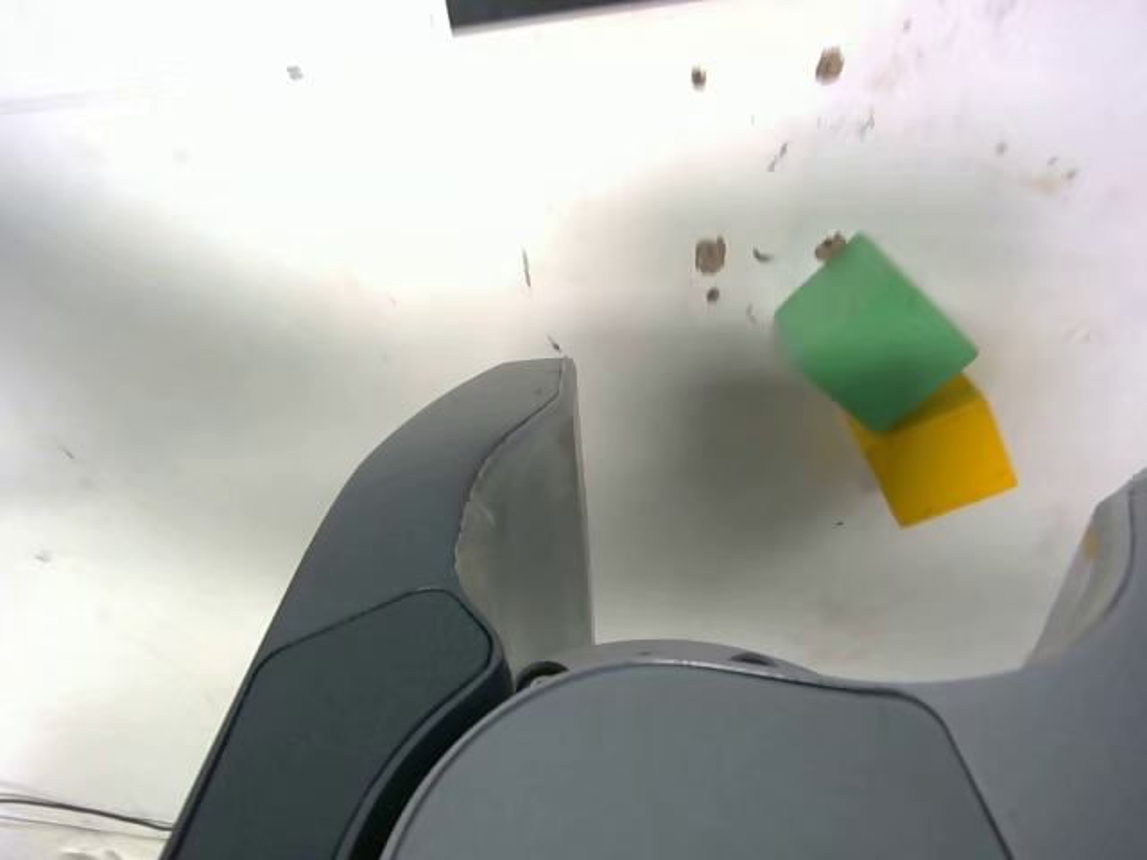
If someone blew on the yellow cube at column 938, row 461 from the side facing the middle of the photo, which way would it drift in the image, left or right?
right

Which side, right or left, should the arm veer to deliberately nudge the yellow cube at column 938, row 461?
right

